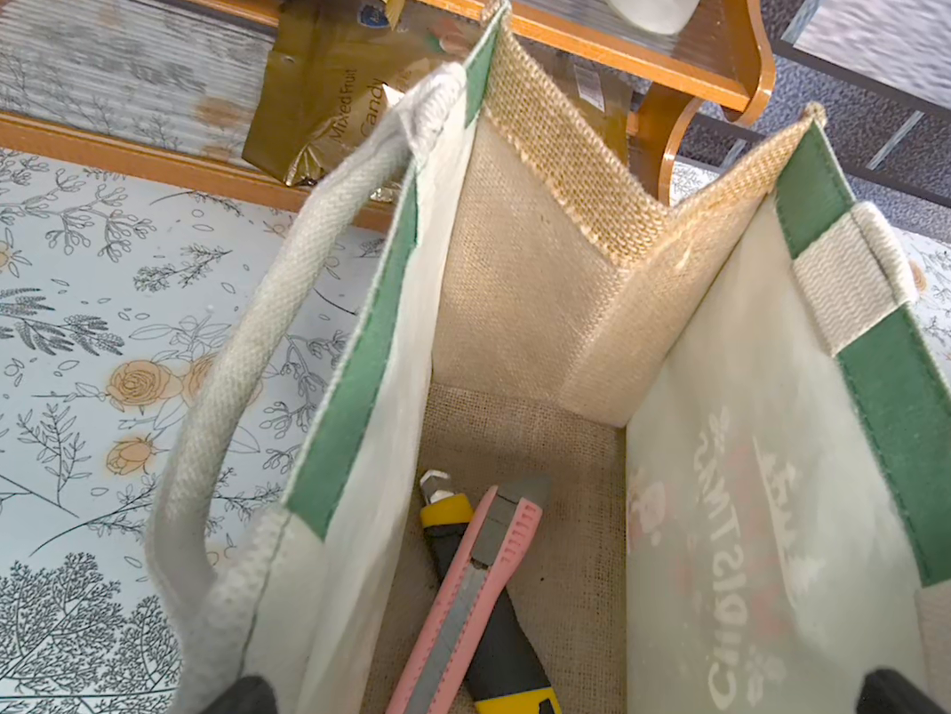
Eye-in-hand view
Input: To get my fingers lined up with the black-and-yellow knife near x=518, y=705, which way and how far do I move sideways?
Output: 2.0cm to the left, roughly.
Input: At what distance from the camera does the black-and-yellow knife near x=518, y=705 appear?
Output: Its depth is about 29.2cm.
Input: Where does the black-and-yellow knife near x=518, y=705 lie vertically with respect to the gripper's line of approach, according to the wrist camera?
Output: You need 18.5cm down.
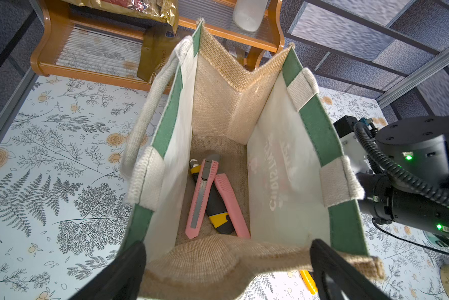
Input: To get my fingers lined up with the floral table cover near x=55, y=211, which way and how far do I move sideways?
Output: 27.5cm to the left, roughly.
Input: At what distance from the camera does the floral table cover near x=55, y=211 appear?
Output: Its depth is about 27.4cm.
